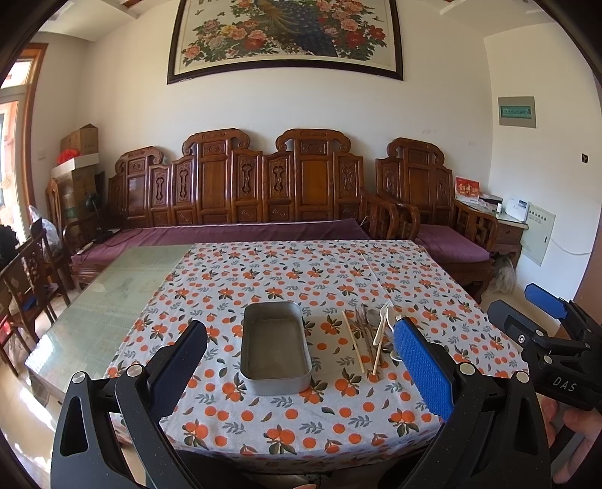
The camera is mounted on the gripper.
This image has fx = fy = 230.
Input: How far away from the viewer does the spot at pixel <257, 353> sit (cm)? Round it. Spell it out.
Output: forty-four centimetres
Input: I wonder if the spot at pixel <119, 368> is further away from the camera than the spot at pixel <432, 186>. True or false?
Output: false
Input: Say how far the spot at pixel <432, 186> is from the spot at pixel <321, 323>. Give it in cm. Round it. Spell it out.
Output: one hundred fifty-eight centimetres
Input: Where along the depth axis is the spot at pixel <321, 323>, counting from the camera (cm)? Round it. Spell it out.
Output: fifty-three centimetres
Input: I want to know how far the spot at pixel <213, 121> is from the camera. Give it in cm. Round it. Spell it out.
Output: one hundred forty centimetres
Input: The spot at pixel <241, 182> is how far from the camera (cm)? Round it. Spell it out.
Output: one hundred fifty-two centimetres
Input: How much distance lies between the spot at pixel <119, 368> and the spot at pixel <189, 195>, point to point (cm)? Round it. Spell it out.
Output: one hundred forty-two centimetres
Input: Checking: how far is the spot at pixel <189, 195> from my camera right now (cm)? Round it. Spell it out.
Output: one hundred fifty-two centimetres
